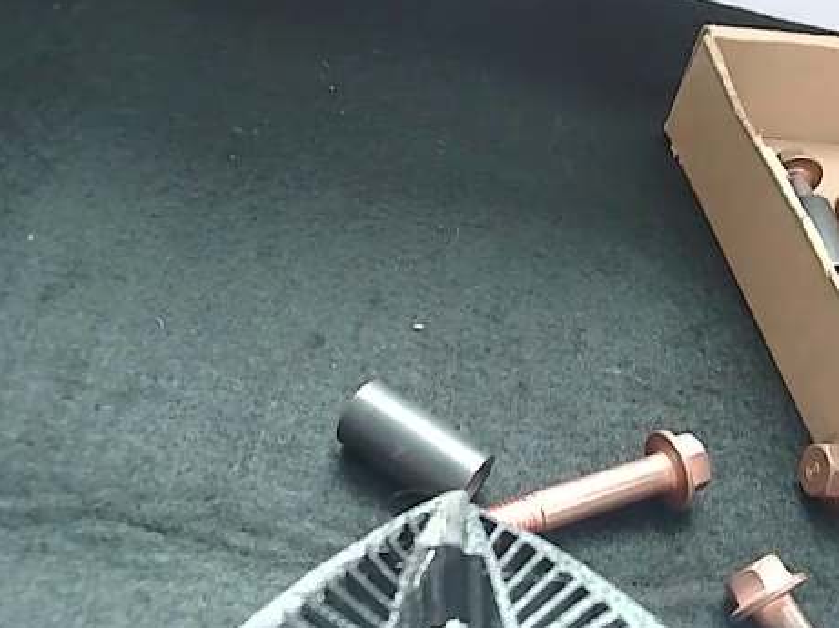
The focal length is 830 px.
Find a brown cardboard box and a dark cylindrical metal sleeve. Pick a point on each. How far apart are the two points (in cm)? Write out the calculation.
Brown cardboard box: pixel (765, 241), depth: about 24.7 cm
Dark cylindrical metal sleeve: pixel (412, 439), depth: about 17.9 cm
Offset in the image plane: about 11.0 cm
Depth offset = 24.7 - 17.9 = 6.8 cm
Distance = sqrt(offset in the image plane^2 + depth offset^2) = sqrt(11.0^2 + 6.8^2) = 12.9 cm
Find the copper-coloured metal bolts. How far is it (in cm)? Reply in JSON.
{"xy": [597, 490], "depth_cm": 18.8}
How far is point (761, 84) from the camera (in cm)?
29.7
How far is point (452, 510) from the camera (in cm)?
13.1
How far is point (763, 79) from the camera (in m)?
0.30
